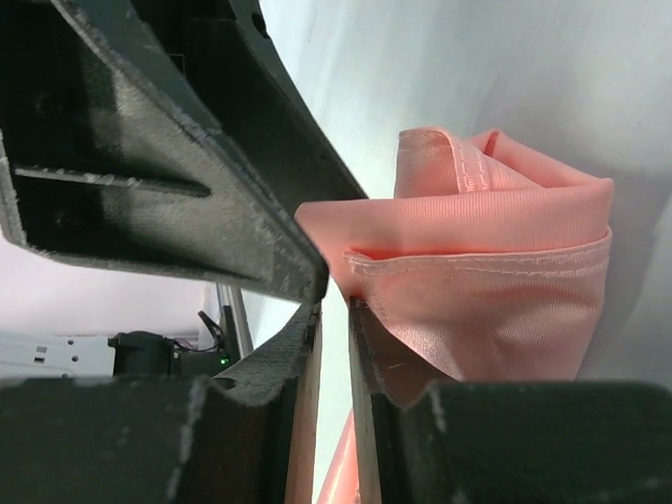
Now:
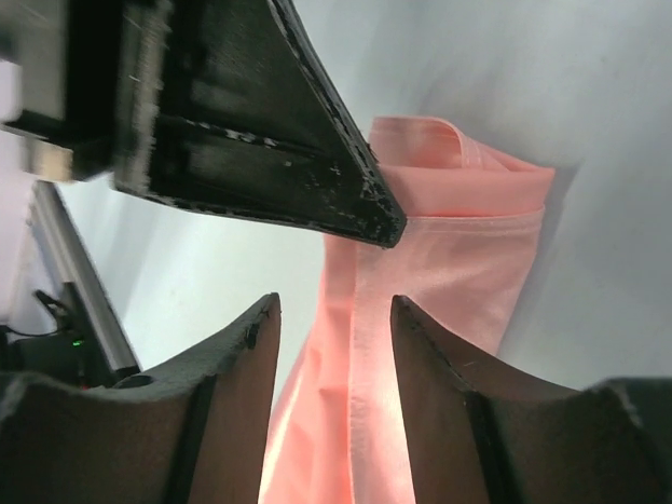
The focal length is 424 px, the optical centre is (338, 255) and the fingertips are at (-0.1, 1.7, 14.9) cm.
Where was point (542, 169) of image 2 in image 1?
[595, 181]
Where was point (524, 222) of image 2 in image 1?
[567, 260]
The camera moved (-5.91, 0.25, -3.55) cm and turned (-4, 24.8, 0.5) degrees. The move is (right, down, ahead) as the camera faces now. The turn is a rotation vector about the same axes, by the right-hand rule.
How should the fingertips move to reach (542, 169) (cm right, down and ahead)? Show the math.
In image 1: (595, 181)
Lens distortion: small
With the camera's turn undone = (595, 181) rotated by (4, -24.8, -0.5) degrees = (387, 161)
Disparity in x = 387 − 542 = -155 px
Pixels from centre = 387 − 338 = 49 px
Depth = (focal length × move right − pixels from centre × move ahead) / disparity = (424 × (-5.91) − 49 × (-3.55)) / (-155) = (-2505.84 − (-173.95)) / (-155) = -2331.89 / (-155) = 15.0 cm
Right of the camera = (x − centre x) × depth / focal length = (542 − 338) × 15.0 / 424 = 7.2 cm
Down from the camera = (y − centre y) × depth / focal length = (169 − 255) × 15.0 / 424 = -3.0 cm
From the fingertips = (right, down, depth) − fingertips = (7.2, -3.0, 15.0) − (-0.1, 1.7, 14.9) = (7.3, -4.7, 0.1) cm
Is that point where the fingertips would close? no
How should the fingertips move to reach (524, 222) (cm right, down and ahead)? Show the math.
In image 1: (567, 260)
Lens distortion: small
With the camera's turn undone = (567, 260) rotated by (4, -24.8, -0.5) degrees = (365, 230)
Disparity in x = 365 − 524 = -159 px
Pixels from centre = 365 − 338 = 27 px
Depth = (focal length × move right − pixels from centre × move ahead) / disparity = (424 × (-5.91) − 27 × (-3.55)) / (-159) = (-2505.84 − (-95.85)) / (-159) = -2409.99 / (-159) = 15.2 cm
Right of the camera = (x − centre x) × depth / focal length = (524 − 338) × 15.2 / 424 = 6.7 cm
Down from the camera = (y − centre y) × depth / focal length = (222 − 255) × 15.2 / 424 = -1.2 cm
From the fingertips = (right, down, depth) − fingertips = (6.7, -1.2, 15.2) − (-0.1, 1.7, 14.9) = (6.8, -2.9, 0.3) cm
Is that point where the fingertips would close? no
